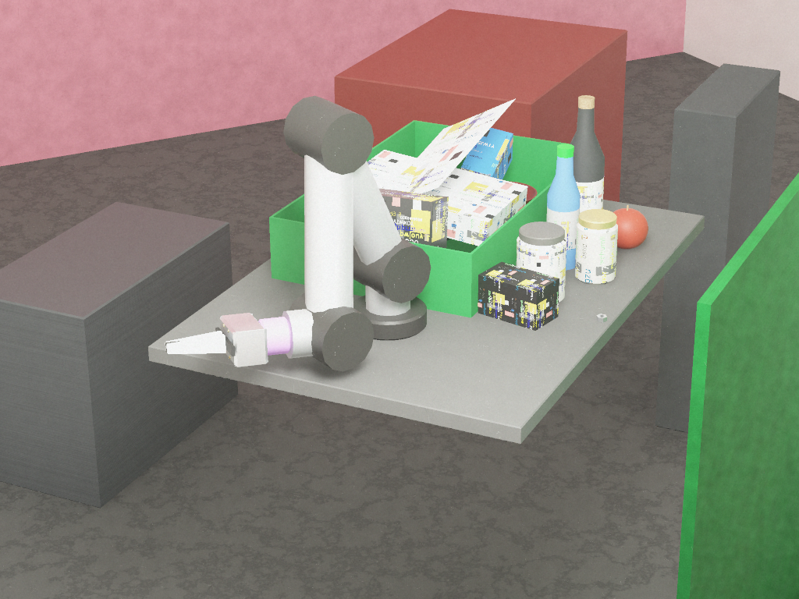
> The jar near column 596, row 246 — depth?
The jar near column 596, row 246 sits about 3.13 m away.
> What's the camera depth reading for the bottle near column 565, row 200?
About 3.18 m.
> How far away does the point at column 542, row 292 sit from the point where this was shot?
It's roughly 2.98 m from the lens.
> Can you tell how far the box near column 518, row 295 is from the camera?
The box near column 518, row 295 sits about 2.99 m away.
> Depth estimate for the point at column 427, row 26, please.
Approximately 5.24 m.
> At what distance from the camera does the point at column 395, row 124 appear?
Somewhere near 4.78 m.
